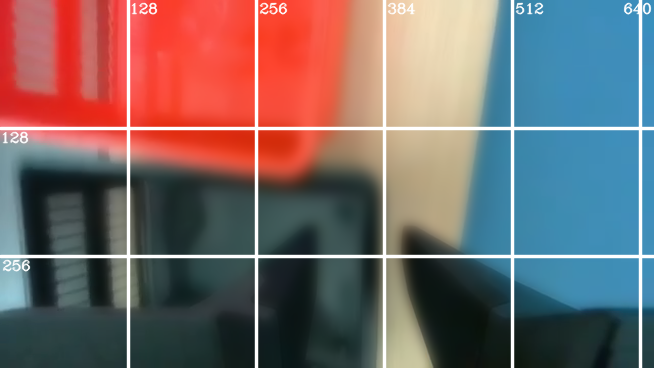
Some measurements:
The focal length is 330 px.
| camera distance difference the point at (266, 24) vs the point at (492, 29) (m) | 0.03 |
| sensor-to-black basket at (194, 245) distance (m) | 0.17 |
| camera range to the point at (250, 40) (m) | 0.16 |
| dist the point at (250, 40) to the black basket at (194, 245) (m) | 0.11 |
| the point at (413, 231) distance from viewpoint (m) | 0.10 |
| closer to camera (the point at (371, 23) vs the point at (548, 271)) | point at (371, 23) |
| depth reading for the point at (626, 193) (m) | 0.15 |
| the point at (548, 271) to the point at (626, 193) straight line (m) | 0.05 |
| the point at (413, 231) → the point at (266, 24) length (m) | 0.12 |
